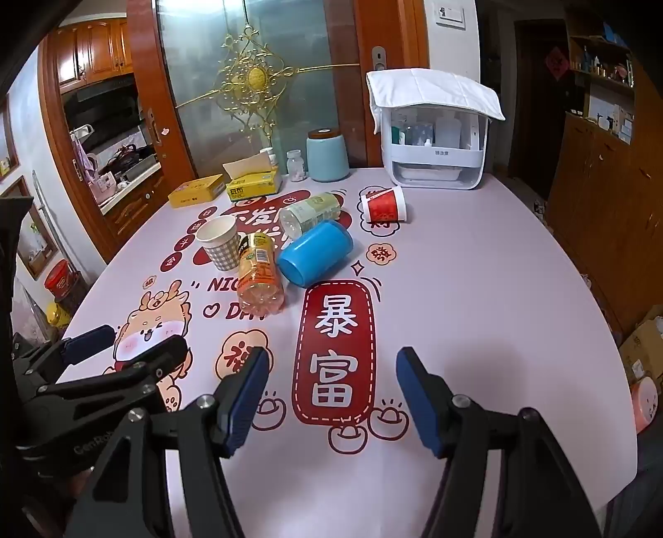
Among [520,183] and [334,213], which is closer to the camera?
[334,213]

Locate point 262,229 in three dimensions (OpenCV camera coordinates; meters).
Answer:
(-0.147, -0.118, 0.510)

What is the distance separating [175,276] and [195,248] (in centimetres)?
8.9

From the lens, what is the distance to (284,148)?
70.7cm

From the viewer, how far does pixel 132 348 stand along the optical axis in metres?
0.318

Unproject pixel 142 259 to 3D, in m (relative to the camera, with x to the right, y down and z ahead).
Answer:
(-0.479, -0.065, 0.506)

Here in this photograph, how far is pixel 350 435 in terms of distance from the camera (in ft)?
0.736

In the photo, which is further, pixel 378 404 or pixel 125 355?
pixel 125 355

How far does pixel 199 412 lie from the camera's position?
0.069 meters

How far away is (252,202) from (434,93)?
512 mm

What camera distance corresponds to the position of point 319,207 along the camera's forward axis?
44.2 cm

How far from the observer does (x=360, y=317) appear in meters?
0.328

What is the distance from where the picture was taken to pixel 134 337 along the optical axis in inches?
13.19

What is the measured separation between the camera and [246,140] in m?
0.699

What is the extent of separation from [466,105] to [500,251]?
0.316 metres

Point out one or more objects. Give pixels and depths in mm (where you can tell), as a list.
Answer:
- orange bottle [259, 271]: 321 mm
- checked paper cup [219, 243]: 363 mm
- red paper cup [385, 205]: 436 mm
- blue cup [315, 257]: 352 mm
- pale clear bottle [311, 213]

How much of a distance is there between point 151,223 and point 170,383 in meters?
0.614
